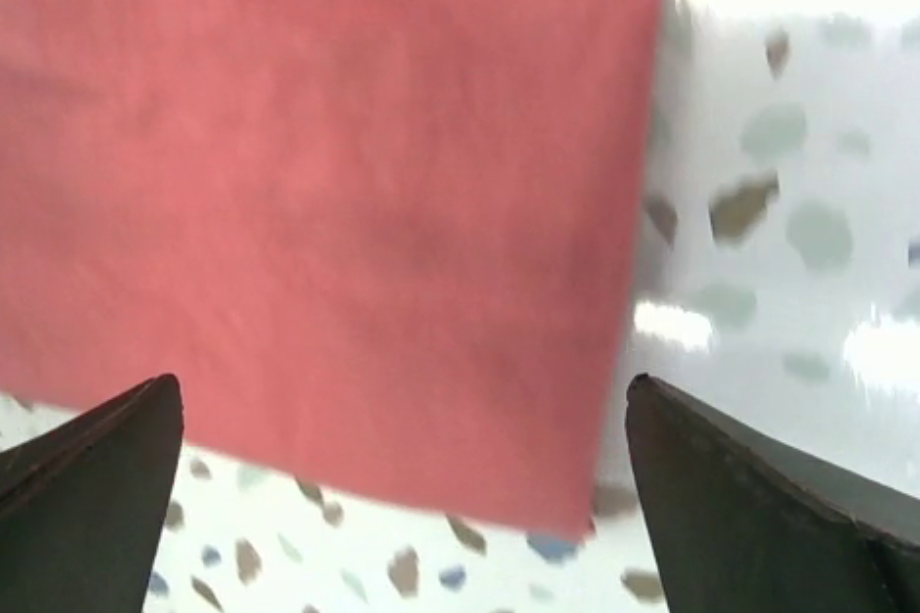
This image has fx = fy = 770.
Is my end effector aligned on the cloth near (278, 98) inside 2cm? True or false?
false
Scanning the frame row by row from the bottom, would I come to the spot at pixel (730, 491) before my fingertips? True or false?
True.
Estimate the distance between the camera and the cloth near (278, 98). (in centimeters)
It's 24cm away.
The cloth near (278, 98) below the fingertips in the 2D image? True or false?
False.
